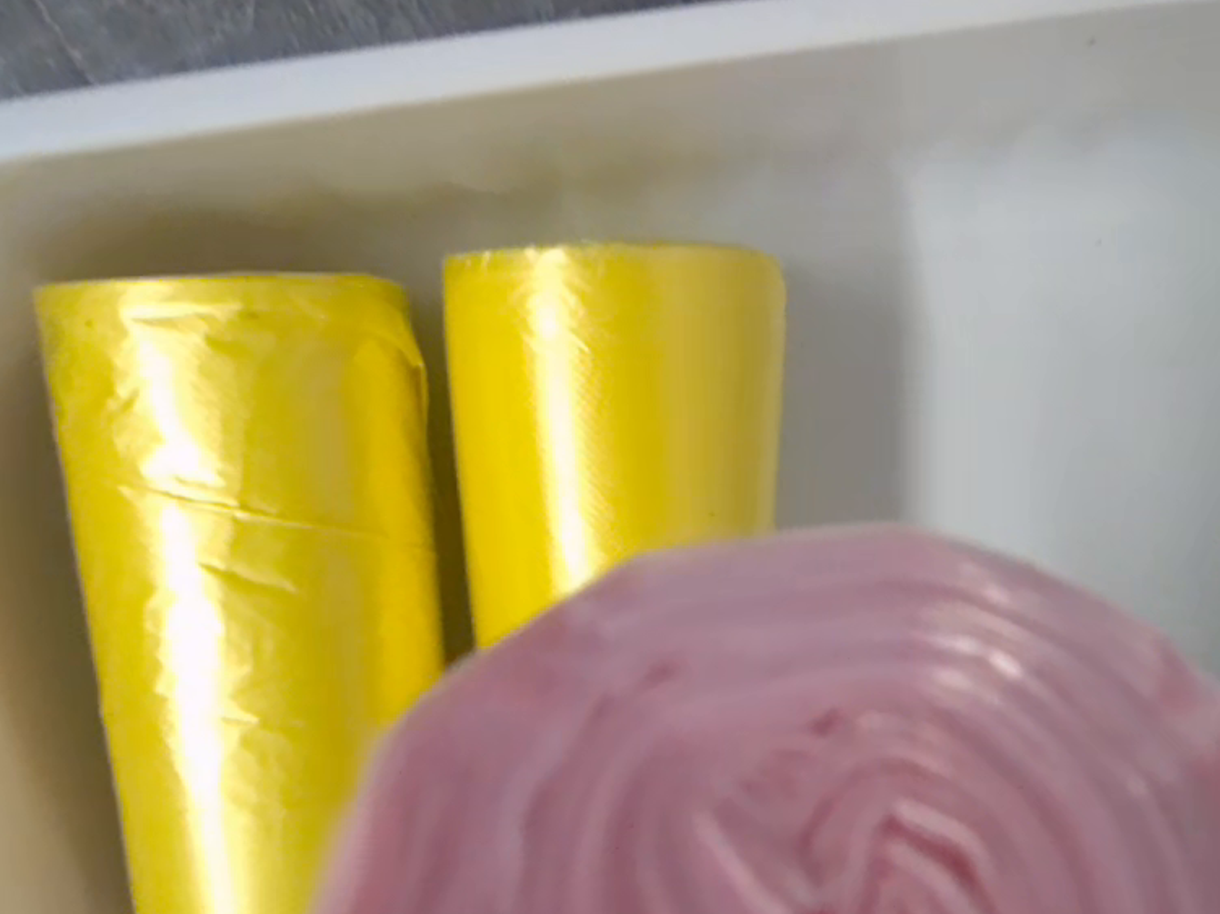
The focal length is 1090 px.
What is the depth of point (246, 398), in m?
0.138
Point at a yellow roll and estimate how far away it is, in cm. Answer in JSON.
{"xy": [613, 346], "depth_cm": 14.2}
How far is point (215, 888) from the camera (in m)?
0.147
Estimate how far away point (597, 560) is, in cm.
14.8
